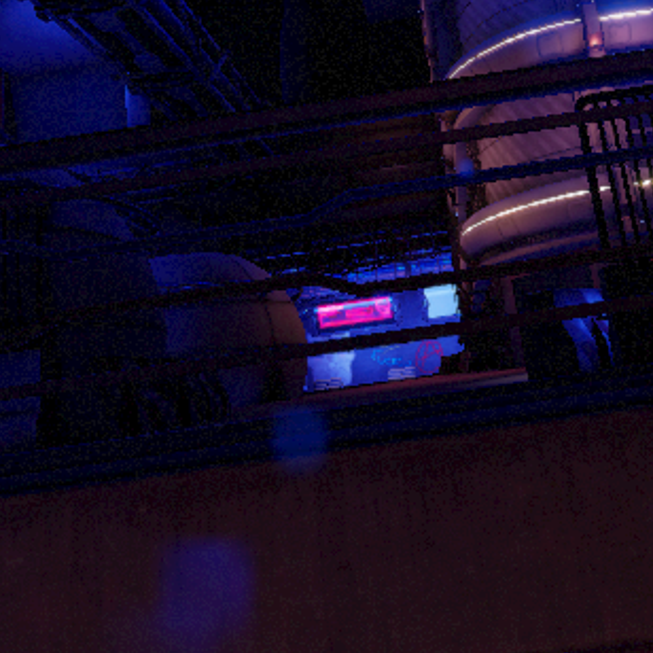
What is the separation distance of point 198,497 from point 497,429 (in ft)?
3.19

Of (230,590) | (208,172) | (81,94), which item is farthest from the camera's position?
(81,94)

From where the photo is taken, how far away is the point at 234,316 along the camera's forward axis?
2166 cm

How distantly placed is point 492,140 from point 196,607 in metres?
18.9

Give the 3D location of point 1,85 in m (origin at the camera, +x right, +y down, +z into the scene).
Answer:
(-21.67, -16.65, 48.00)

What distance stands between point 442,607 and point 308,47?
135ft

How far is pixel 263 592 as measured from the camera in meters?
2.28

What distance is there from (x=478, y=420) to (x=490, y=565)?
0.44 m

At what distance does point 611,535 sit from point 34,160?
2.42 m

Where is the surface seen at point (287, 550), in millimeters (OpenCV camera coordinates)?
(-98, 673, 2277)

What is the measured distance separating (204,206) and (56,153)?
1343 inches

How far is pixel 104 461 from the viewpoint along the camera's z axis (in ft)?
8.58

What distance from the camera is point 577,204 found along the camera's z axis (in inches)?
644

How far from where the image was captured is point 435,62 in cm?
2626

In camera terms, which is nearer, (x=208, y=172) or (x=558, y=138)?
(x=208, y=172)

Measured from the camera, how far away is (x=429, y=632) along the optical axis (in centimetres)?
218

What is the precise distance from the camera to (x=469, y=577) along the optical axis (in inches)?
85.0

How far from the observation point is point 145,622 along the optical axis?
236 centimetres

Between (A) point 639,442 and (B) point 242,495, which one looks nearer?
(A) point 639,442

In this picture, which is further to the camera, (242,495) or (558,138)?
(558,138)

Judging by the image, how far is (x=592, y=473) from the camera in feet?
6.88

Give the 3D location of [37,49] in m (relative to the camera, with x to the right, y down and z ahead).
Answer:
(-18.32, -18.08, 44.87)

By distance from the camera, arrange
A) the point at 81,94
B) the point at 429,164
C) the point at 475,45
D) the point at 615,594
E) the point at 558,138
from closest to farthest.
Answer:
the point at 615,594 < the point at 558,138 < the point at 475,45 < the point at 429,164 < the point at 81,94
